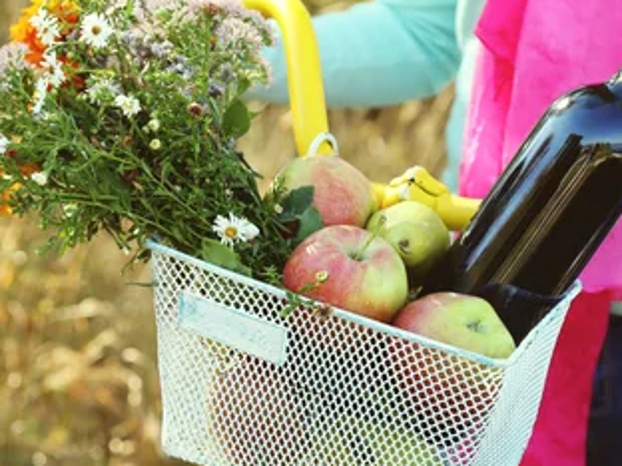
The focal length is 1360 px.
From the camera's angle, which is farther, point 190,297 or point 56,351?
point 56,351

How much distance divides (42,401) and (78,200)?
2043 mm

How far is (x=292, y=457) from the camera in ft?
3.91

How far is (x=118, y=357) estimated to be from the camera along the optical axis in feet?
10.8

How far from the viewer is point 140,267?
3.58 meters

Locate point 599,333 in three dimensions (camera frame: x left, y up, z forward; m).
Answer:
(-0.35, -0.12, 1.64)

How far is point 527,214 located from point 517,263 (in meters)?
0.05

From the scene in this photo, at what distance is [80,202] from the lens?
115 centimetres

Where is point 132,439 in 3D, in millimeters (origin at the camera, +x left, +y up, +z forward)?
(409, -473, 3127)

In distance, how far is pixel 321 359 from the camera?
1139 millimetres

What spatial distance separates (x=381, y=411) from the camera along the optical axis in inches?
45.1

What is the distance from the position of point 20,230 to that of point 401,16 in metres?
1.47

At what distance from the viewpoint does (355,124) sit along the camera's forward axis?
4.53m

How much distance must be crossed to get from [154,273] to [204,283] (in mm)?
67

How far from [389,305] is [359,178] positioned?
0.49 ft

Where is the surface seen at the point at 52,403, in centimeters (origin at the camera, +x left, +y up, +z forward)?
(59, -39, 312)

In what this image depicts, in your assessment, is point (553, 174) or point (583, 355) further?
point (583, 355)

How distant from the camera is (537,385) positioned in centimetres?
125

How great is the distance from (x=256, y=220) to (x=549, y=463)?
648 millimetres

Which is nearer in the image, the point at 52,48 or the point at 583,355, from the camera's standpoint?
the point at 52,48

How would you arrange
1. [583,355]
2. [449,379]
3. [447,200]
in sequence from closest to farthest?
[449,379] < [447,200] < [583,355]

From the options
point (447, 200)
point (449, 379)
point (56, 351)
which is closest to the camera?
point (449, 379)

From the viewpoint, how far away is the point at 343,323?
1111mm
